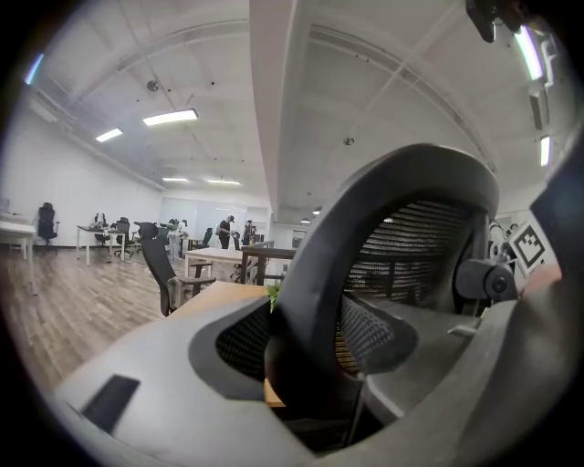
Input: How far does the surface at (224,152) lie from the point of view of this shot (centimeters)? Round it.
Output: 352 centimeters or so.
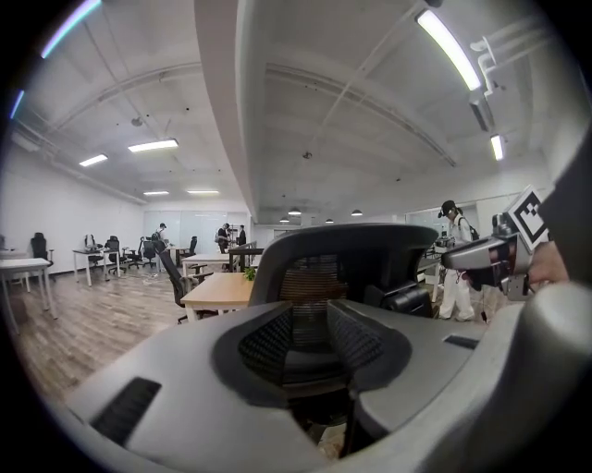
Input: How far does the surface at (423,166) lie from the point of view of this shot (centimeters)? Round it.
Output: 334 centimeters or so.
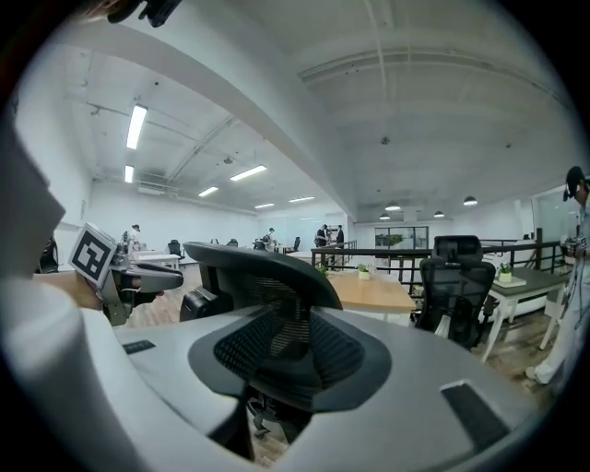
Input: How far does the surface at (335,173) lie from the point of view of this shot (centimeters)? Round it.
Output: 268 centimeters or so.
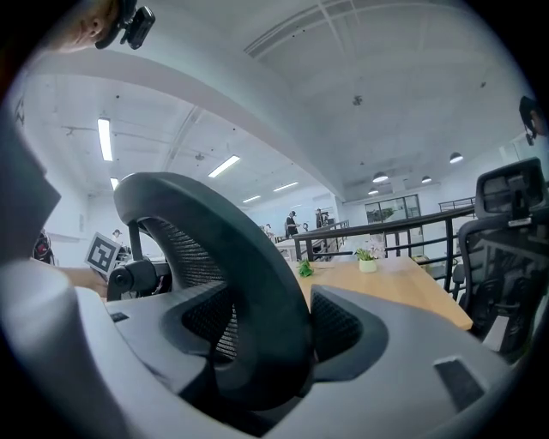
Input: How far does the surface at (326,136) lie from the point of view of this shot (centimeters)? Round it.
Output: 290 centimeters or so.
